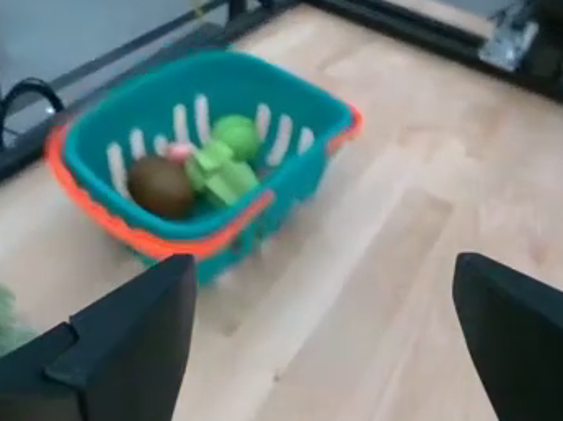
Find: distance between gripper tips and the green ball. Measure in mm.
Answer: 399 millimetres
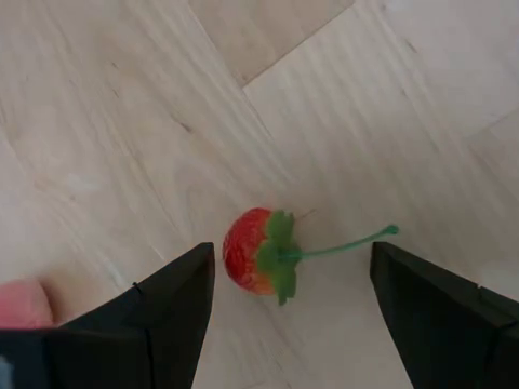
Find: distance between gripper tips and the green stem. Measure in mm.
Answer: 30 millimetres
